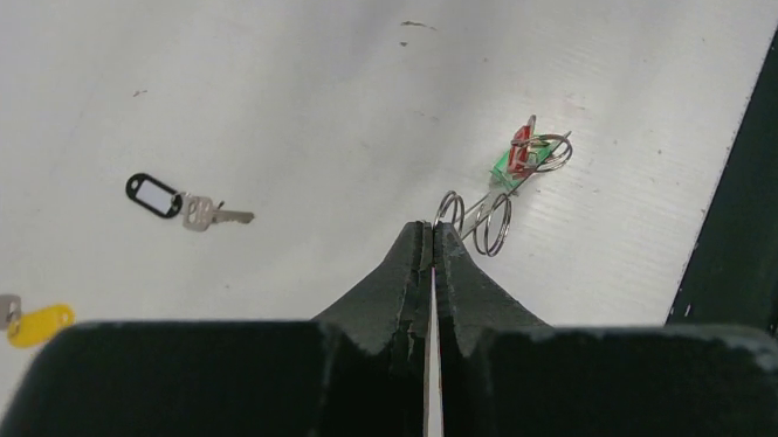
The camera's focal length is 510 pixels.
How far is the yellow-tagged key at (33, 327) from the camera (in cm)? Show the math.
Actual size ≈ 5.1 cm
Endpoints: (7, 335), (74, 317)
Size in the image = √((74 − 7)² + (335 − 317)²) = 69 px
Distance from the camera = focal length × actual size / size in the image = 510 × 5.1 / 69 = 37.7 cm
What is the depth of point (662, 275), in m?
0.324
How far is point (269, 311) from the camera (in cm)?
34.9
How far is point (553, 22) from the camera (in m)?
0.357
